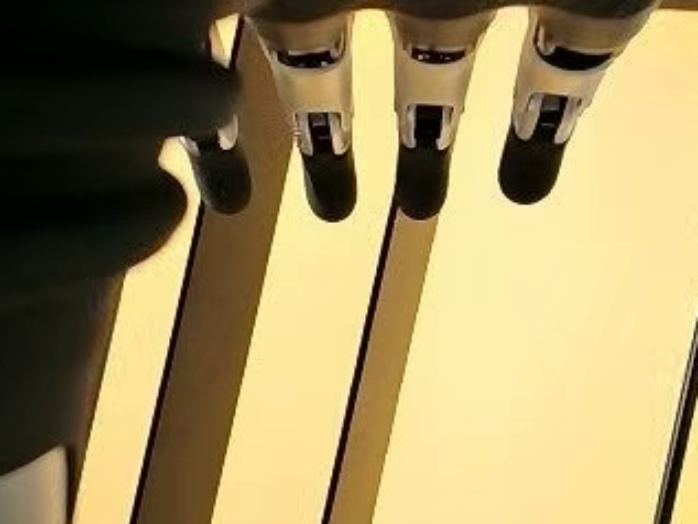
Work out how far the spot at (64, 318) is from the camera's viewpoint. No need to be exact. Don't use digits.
Sixty millimetres
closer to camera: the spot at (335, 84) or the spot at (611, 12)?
The spot at (611, 12)
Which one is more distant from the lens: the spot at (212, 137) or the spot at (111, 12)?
The spot at (212, 137)
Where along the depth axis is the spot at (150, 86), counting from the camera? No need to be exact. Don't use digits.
Fifty-nine millimetres
